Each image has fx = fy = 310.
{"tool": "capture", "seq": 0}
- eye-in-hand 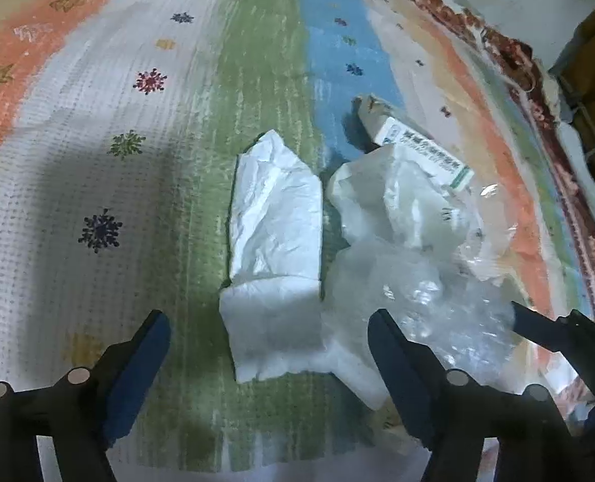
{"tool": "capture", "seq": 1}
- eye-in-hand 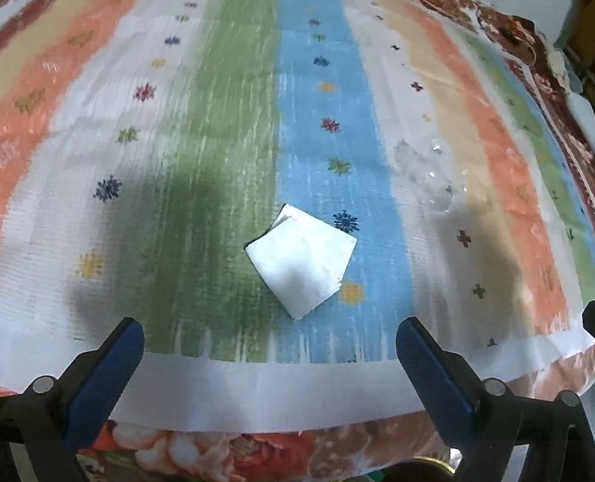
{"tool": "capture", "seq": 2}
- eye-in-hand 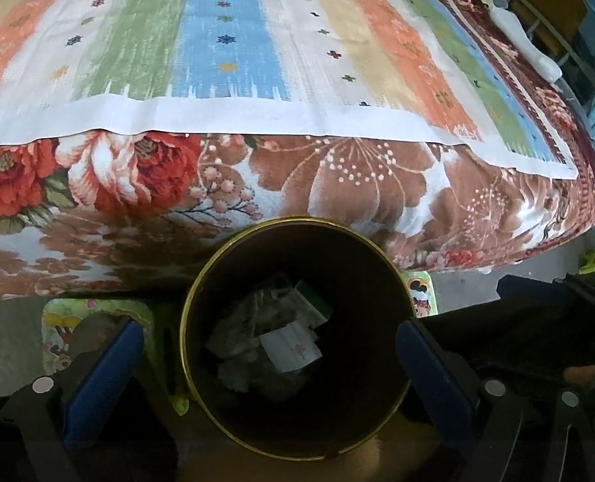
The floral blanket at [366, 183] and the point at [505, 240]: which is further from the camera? The point at [505, 240].
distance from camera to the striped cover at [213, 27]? About 32.0 centimeters.
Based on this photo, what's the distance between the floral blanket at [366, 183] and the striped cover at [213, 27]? About 27.7 centimeters.
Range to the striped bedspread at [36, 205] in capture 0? About 12.1 centimeters.
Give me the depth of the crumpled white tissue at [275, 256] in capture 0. About 15.4 centimeters.
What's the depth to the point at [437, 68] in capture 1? About 45.8 centimeters.
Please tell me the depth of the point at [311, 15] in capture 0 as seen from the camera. About 32.3 centimeters.
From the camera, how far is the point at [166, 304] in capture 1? About 18.7 centimeters.
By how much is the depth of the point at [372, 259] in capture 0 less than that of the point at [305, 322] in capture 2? 30.8 centimeters.
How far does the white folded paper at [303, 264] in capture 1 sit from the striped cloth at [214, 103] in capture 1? About 17.7 centimeters.
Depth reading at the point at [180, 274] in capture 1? About 19.9 centimeters.
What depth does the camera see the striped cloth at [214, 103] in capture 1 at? About 27.3 centimeters.
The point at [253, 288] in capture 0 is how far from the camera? About 14.9 centimeters.
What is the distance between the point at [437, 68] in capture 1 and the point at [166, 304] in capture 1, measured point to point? About 55.8 centimeters.
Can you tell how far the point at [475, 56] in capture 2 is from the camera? About 57.4 centimeters.
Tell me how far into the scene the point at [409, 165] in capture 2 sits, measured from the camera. About 32.7 centimeters.
